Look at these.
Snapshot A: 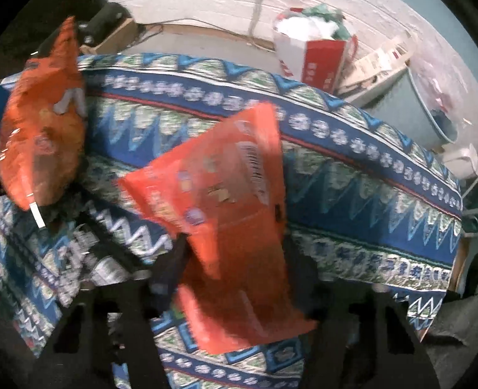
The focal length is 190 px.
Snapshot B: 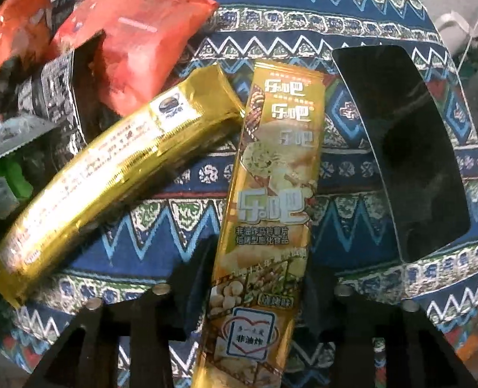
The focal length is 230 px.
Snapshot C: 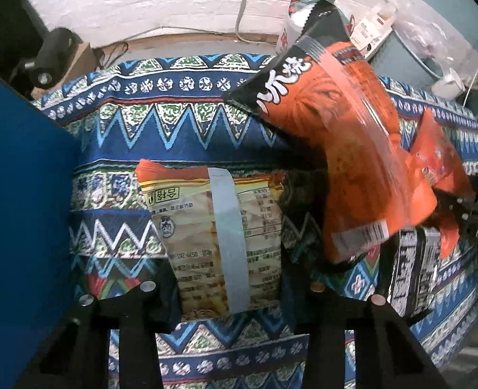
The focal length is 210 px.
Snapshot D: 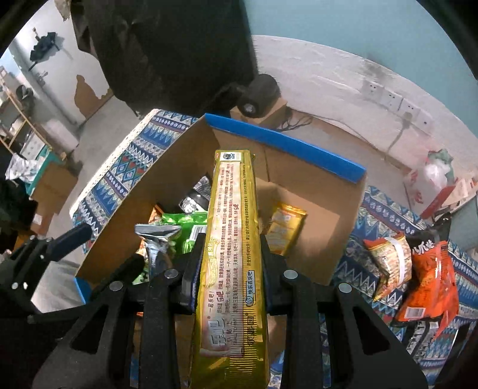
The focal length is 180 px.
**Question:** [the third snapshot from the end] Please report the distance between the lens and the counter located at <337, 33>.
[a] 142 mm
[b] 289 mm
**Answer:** a

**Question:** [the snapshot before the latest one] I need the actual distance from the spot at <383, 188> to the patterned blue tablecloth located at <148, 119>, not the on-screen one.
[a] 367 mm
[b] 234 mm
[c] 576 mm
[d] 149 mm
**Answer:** d

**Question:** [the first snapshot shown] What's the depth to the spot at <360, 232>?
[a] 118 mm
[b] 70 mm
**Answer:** a

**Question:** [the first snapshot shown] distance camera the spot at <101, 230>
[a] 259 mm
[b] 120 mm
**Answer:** b

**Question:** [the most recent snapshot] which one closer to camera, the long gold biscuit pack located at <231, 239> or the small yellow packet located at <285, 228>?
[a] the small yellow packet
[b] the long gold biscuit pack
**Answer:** b

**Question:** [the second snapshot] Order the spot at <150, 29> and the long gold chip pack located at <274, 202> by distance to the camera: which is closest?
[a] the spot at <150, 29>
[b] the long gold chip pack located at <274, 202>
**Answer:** b

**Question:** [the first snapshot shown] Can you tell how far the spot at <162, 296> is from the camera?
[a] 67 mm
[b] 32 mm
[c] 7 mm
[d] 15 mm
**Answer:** a

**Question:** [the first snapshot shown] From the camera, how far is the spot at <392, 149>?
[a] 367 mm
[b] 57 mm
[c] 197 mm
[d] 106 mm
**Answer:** d

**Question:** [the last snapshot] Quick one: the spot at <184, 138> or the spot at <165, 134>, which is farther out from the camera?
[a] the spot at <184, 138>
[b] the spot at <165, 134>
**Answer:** b

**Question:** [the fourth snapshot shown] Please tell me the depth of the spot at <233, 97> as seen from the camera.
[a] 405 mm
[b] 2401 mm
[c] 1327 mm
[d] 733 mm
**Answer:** d

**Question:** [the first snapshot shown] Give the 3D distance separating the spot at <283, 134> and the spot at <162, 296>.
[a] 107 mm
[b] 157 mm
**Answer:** a

